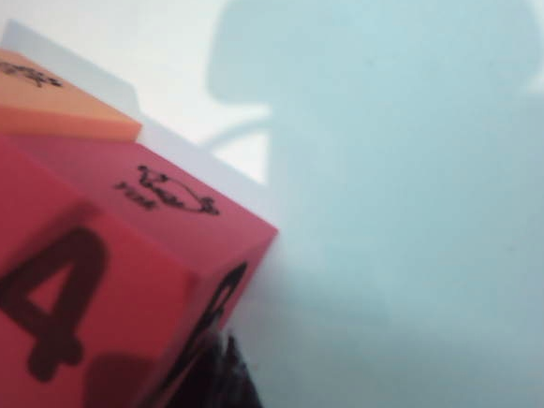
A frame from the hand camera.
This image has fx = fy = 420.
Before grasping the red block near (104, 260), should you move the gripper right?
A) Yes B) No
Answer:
B
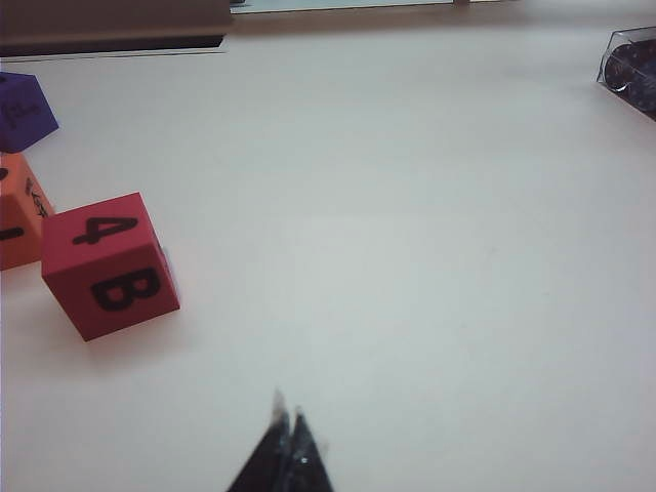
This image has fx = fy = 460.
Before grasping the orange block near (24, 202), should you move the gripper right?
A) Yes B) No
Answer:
B
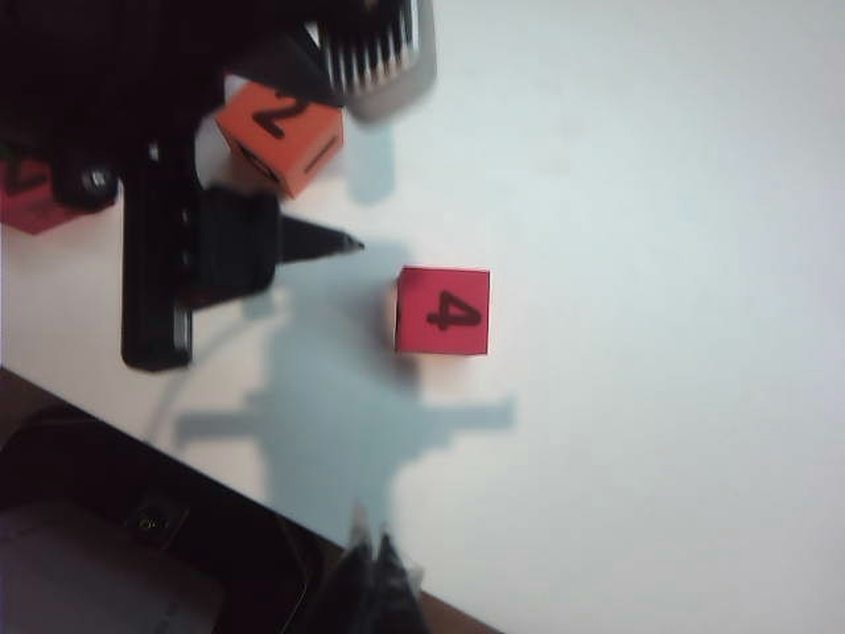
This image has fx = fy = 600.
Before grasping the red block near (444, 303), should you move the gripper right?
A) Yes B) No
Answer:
A
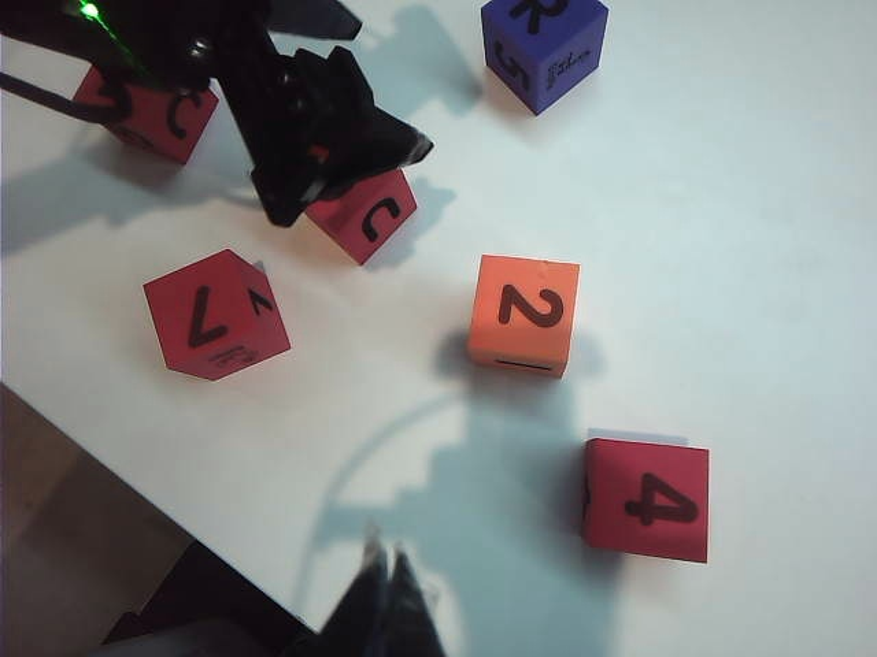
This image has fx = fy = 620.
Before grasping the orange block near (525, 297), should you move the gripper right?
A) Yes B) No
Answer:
A
